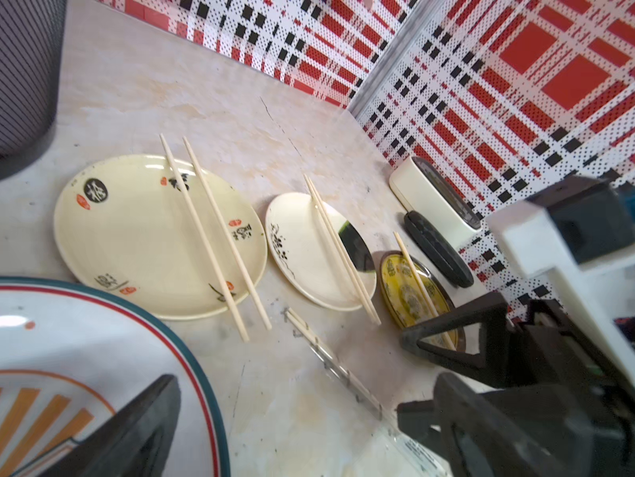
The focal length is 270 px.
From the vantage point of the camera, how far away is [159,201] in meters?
0.225

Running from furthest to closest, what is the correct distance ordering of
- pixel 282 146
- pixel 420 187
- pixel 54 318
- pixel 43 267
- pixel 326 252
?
pixel 420 187 → pixel 282 146 → pixel 326 252 → pixel 43 267 → pixel 54 318

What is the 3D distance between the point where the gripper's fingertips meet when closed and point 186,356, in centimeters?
9.8

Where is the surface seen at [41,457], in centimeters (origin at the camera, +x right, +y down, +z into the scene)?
(-12.1, 9.0, 11.2)

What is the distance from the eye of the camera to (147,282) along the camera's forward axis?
18.1 centimetres

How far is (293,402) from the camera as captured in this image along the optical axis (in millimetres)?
197

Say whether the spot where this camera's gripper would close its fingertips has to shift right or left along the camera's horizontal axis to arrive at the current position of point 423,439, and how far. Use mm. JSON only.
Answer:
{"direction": "right", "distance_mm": 65}

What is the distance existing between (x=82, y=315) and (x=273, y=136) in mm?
343

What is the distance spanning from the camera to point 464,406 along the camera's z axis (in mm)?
77

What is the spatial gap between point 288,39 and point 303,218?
0.465m

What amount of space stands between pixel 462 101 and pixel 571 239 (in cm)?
64.2

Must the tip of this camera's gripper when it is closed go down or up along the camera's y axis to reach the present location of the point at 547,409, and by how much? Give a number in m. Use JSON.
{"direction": "down", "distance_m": 0.023}

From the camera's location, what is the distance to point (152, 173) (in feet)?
0.761

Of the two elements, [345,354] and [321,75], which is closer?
[345,354]

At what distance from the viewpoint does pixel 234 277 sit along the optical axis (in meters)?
0.224

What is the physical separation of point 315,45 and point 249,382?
677mm

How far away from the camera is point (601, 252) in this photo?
0.127 m

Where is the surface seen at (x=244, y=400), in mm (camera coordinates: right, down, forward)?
(-49, 101, 178)

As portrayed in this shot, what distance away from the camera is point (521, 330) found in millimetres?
197

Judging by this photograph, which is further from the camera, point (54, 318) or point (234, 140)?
point (234, 140)

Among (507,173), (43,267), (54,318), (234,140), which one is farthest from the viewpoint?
(507,173)

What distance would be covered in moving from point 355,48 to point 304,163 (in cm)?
43.0

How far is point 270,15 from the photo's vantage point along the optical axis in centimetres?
53.2

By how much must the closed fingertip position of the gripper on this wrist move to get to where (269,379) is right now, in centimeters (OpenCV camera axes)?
(-3.1, 4.7, 10.0)

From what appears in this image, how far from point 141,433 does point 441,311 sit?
1.279 ft

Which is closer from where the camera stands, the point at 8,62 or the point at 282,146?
the point at 8,62

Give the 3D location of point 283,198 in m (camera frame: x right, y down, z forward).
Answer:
(-0.041, -0.044, 0.313)
